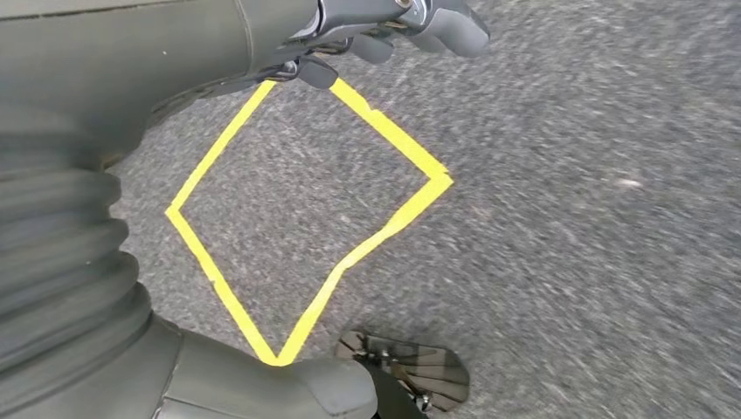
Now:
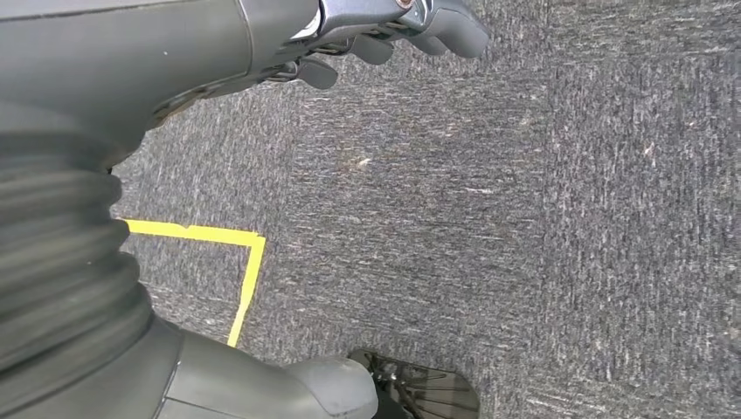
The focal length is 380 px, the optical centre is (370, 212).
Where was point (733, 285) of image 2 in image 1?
out of view
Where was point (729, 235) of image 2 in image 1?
out of view
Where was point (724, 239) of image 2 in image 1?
out of view
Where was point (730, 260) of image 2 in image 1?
out of view
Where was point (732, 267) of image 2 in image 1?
out of view
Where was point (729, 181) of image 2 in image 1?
out of view
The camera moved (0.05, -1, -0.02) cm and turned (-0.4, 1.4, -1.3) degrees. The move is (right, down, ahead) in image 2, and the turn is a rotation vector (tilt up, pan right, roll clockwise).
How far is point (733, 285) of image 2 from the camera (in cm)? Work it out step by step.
In image 1: out of view, so can't triangulate
Depth ≈ 30.5 cm
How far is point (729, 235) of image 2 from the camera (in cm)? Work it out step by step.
In image 1: out of view, so can't triangulate
Depth ≈ 31.2 cm
